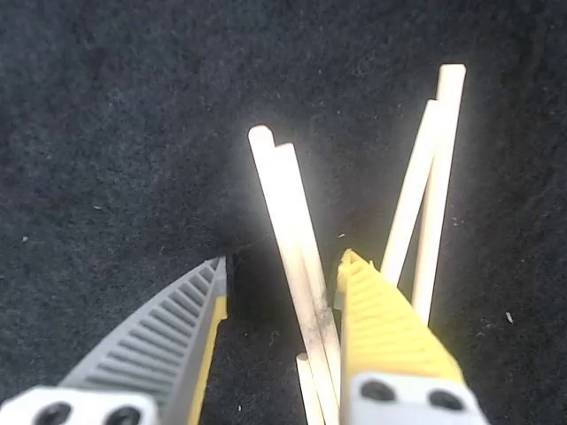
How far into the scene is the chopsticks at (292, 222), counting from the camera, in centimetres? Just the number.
11
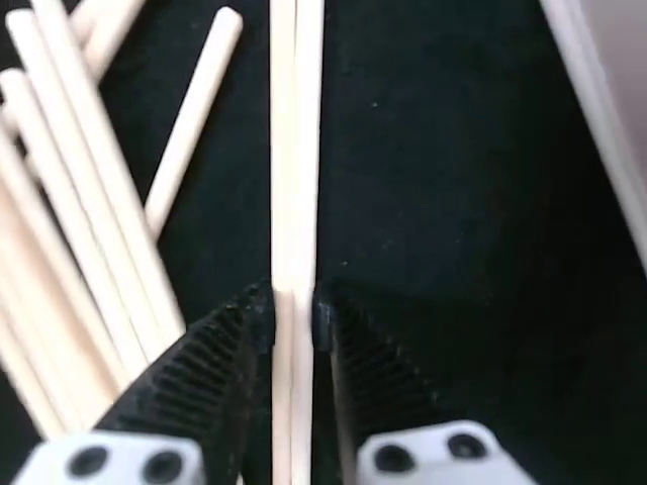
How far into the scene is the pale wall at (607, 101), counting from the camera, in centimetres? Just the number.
11
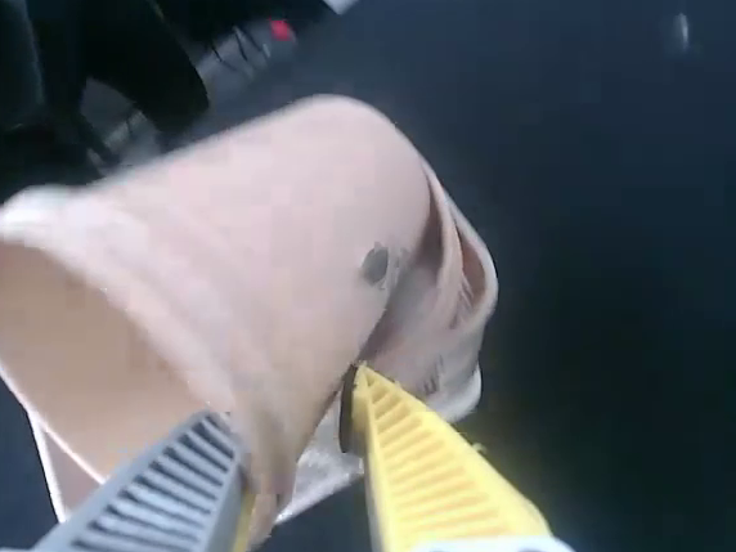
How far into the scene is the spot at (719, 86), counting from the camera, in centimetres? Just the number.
35
